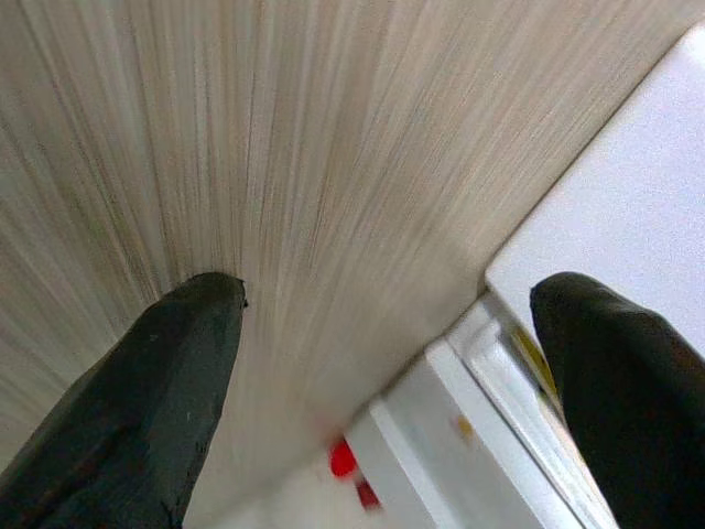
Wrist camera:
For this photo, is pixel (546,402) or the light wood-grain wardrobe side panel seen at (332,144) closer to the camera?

light wood-grain wardrobe side panel seen at (332,144)

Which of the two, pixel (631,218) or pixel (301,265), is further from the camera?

pixel (631,218)

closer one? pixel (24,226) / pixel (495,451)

pixel (24,226)

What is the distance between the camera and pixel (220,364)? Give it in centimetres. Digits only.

8.3

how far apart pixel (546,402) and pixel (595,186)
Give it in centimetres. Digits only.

20.8

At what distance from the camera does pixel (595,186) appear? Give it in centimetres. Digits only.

17.9

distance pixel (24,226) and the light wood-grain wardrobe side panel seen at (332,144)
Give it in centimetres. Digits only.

5.1

